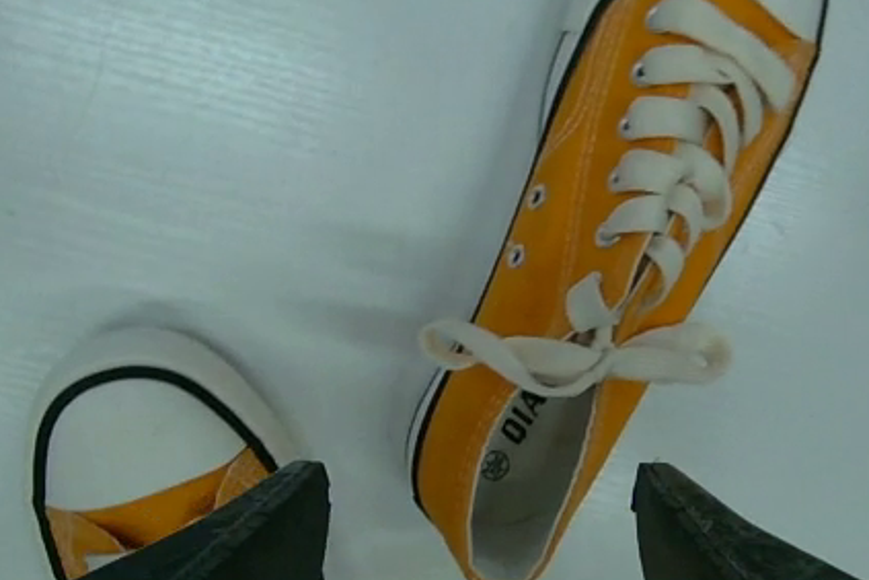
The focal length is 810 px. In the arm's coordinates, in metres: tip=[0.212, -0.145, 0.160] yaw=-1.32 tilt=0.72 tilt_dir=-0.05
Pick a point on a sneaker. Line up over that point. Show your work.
Sneaker: pixel (681, 70)
Going straight down, the gripper lands at: (391, 355)
Gap right in the image ~ 0.082 m
Gap up in the image ~ 0.091 m
Image right, in the arm's axes = (cos(yaw), sin(yaw)) = (cos(-1.32), sin(-1.32)) = (0.248, -0.969)
Image up, in the arm's axes = (-sin(yaw), cos(yaw)) = (0.969, 0.248)
Move = gap right * image right + gap up * image up = 0.082 * (0.248, -0.969) + 0.091 * (0.969, 0.248) = (0.109, -0.057) m
Goal = tip + move = (0.212, -0.145) + (0.109, -0.057) = (0.321, -0.202) m
Distance to move = sqrt(0.109**2 + (-0.057)**2) = 0.123 m
Lined up before the move (within 0.02 m)? 0.123 >= 0.02, so no
